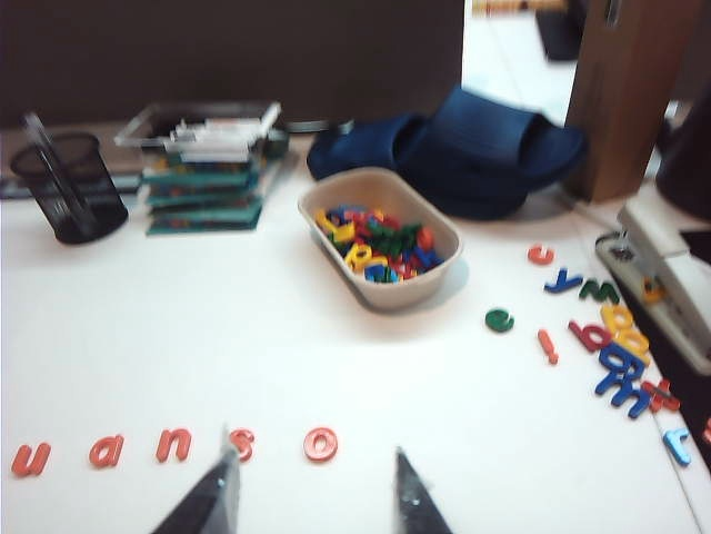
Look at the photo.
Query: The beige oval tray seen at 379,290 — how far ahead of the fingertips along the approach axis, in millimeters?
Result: 288 mm
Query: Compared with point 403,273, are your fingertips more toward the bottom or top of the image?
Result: bottom
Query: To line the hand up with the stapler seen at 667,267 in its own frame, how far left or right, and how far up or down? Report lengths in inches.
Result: right 9.6 in, then down 5.1 in
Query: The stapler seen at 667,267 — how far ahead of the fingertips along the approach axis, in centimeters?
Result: 28.4 cm
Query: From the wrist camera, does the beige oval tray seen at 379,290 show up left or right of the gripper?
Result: right
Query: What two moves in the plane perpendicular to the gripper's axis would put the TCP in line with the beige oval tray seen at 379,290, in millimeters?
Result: right 18 mm, then down 158 mm
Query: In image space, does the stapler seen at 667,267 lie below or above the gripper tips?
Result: above
